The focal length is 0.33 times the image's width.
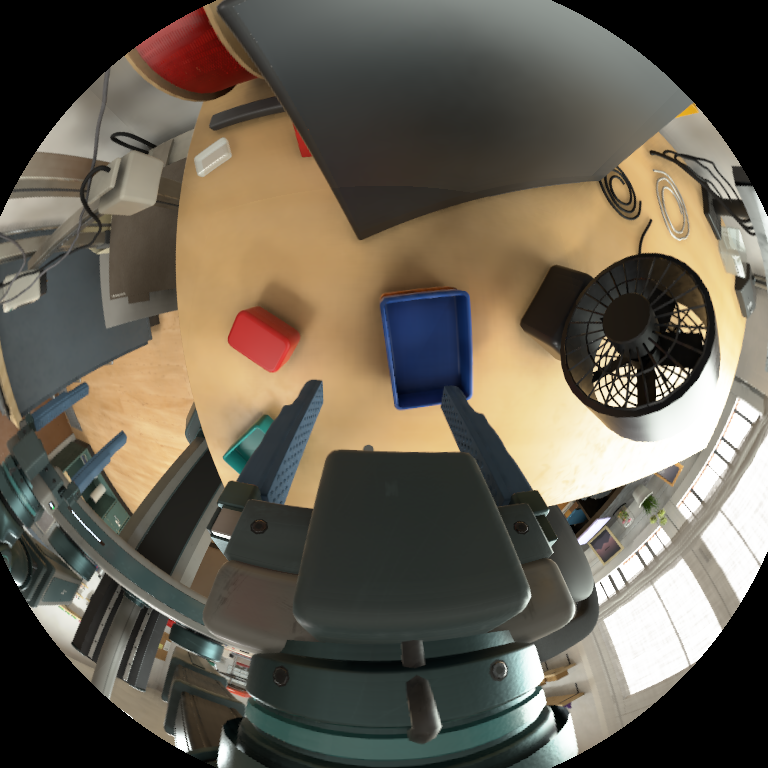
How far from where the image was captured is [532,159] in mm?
109

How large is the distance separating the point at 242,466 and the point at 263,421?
0.08 metres

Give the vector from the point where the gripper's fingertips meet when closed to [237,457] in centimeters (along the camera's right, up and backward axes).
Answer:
(-18.0, -8.4, -9.7)

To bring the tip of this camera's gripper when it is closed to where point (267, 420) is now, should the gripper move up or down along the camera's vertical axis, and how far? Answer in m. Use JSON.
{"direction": "down", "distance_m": 0.031}

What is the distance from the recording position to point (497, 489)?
82 mm

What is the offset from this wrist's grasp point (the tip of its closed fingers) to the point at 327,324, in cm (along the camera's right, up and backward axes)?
(-5.0, 5.9, -4.7)

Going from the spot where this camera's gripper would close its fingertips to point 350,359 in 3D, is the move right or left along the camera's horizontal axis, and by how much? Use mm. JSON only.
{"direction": "left", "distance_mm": 30}

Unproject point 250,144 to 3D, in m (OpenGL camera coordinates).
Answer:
(-0.127, 0.228, -0.138)

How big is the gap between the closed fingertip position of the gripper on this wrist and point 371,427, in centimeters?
9.9

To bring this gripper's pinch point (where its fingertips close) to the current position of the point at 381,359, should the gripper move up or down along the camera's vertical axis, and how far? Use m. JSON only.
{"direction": "up", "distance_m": 0.029}

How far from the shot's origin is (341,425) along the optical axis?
258 mm

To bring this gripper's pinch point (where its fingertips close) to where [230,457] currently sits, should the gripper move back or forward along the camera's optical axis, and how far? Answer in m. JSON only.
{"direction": "forward", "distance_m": 0.088}

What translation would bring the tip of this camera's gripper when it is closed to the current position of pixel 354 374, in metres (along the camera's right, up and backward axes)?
(-0.027, 0.016, -0.067)

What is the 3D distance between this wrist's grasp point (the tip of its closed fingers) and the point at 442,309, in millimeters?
80

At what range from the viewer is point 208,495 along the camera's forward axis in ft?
2.21

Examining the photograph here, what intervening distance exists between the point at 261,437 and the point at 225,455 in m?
0.05

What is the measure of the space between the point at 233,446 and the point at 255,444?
0.098 ft

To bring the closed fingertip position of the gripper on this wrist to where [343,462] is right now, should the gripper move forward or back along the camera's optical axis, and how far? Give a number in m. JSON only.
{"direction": "back", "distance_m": 0.123}

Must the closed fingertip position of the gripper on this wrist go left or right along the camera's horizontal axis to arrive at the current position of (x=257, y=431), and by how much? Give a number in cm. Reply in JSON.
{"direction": "left", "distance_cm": 14.2}

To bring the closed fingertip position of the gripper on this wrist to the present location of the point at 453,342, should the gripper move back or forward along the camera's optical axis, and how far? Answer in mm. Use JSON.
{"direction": "forward", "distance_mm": 26}
